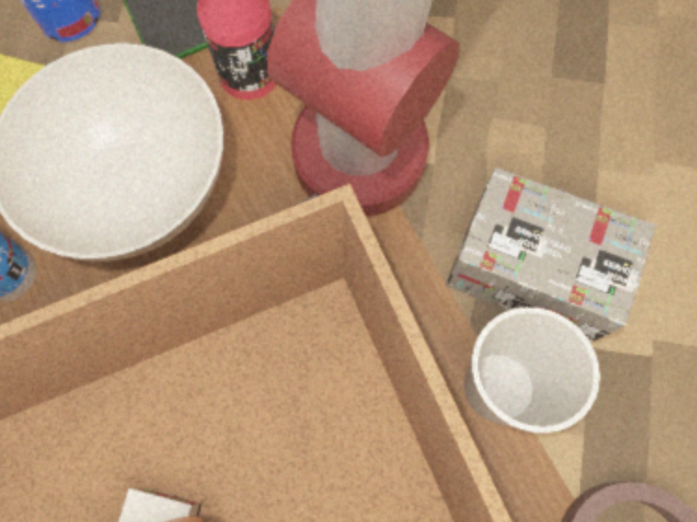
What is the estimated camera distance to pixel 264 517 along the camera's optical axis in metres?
0.488

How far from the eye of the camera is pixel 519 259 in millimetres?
475

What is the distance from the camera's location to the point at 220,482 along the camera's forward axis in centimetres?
49.5

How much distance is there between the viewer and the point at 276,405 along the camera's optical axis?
0.512m

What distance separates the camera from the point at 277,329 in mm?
530

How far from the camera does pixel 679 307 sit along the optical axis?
541mm

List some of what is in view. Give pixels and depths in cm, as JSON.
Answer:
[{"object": "bowl", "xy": [106, 153], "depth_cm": 57.5}]

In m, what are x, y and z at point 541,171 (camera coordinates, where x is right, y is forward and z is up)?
(0.165, 0.575, 0.077)

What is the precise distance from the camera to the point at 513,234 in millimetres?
480

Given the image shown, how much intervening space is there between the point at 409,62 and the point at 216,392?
0.952 ft

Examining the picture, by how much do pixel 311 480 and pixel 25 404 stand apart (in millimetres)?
227

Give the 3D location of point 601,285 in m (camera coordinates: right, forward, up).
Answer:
(0.174, 0.470, -0.016)

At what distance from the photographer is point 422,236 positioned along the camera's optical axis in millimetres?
557
